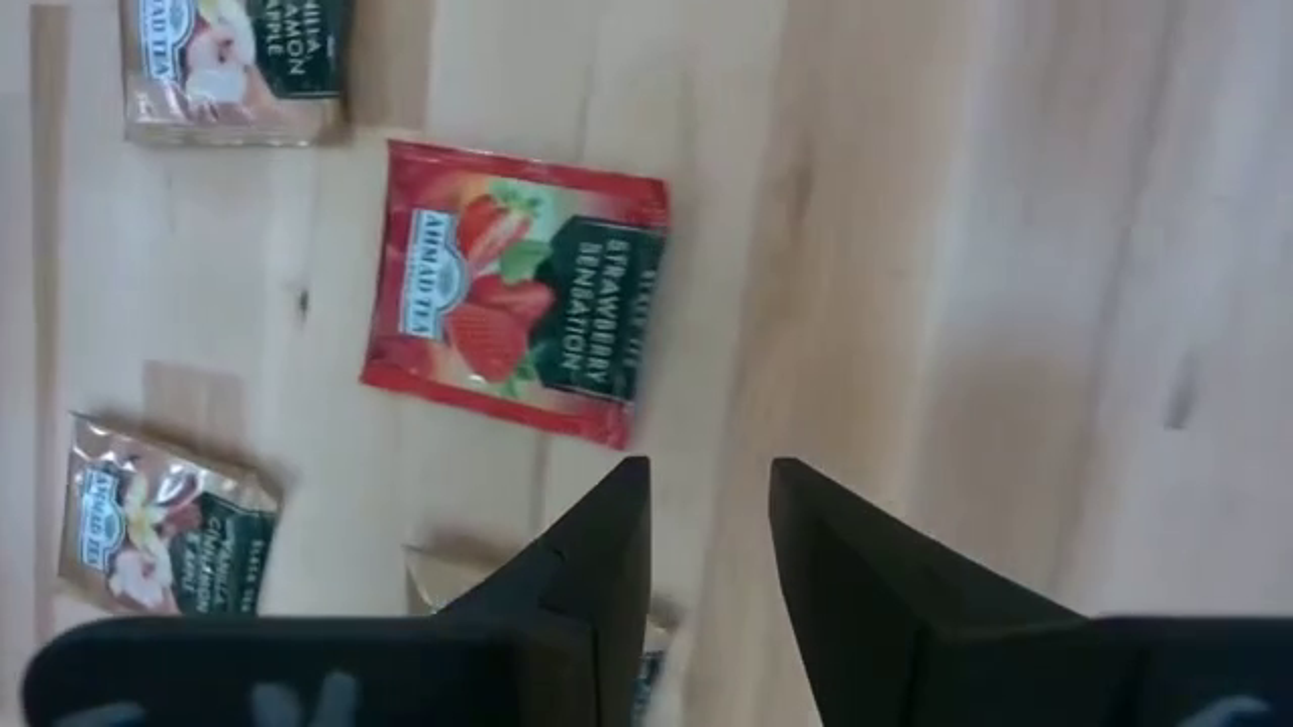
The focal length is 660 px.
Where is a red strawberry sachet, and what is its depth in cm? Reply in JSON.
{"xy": [522, 241], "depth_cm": 16.2}
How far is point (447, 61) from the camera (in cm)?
16.4
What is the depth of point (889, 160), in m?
0.144
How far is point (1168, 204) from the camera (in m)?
0.133
